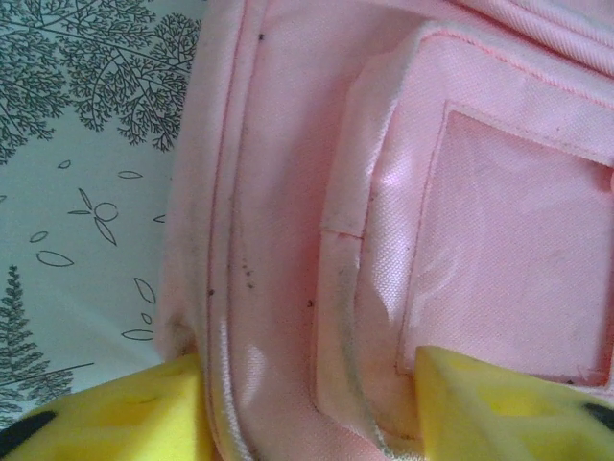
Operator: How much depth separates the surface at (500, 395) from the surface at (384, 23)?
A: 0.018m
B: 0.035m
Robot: B
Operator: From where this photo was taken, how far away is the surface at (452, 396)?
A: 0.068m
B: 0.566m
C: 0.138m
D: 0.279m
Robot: A
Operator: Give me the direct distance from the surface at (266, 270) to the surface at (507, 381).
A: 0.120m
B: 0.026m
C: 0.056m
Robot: C
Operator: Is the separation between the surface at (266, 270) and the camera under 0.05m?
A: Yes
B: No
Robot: B
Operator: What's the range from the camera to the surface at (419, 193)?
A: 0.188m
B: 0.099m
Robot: B
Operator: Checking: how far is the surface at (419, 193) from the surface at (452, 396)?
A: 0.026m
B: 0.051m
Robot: B
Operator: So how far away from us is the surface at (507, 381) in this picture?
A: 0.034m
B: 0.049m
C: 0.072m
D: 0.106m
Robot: C
